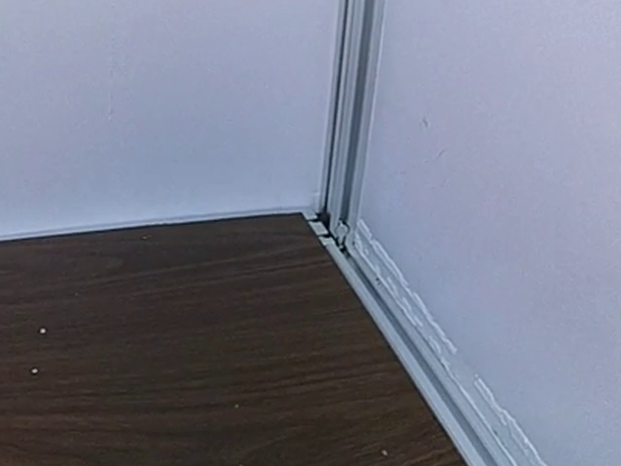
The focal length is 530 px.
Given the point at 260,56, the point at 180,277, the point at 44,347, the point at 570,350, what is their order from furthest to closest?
the point at 260,56
the point at 180,277
the point at 44,347
the point at 570,350

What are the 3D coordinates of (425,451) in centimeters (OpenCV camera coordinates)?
(6.1, 11.4, 25.6)

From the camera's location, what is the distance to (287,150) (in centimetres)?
48.5

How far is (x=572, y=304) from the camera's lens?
259 millimetres

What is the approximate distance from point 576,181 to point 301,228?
25.3 cm

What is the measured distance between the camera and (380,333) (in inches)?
13.36

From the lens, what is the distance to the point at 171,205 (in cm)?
46.8

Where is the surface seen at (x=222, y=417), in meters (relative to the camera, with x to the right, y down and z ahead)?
(-0.047, 0.098, 0.266)

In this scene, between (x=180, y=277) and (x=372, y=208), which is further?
(x=372, y=208)

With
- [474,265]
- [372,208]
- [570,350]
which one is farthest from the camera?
[372,208]

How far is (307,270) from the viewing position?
0.398 meters

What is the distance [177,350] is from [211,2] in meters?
0.276

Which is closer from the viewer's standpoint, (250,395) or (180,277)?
(250,395)

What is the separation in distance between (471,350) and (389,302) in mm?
71

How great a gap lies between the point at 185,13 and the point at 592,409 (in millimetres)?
400

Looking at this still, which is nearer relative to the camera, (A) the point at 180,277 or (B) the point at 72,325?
(B) the point at 72,325

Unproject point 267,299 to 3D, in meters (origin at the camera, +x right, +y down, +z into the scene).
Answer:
(-0.030, 0.046, 0.362)

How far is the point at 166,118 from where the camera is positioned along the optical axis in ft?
1.412

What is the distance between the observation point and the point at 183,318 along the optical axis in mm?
335

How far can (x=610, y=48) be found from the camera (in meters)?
0.217

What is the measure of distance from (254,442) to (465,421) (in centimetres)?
12.1

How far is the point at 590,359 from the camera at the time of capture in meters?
0.243

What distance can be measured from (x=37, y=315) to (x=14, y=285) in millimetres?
45
